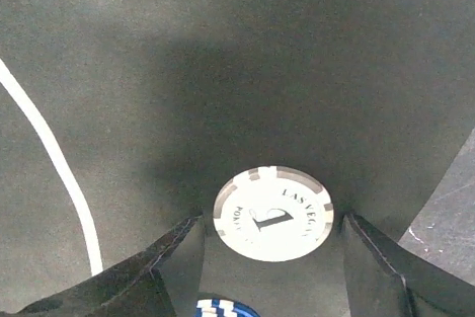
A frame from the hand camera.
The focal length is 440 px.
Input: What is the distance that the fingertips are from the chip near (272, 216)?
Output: about 0.2 in
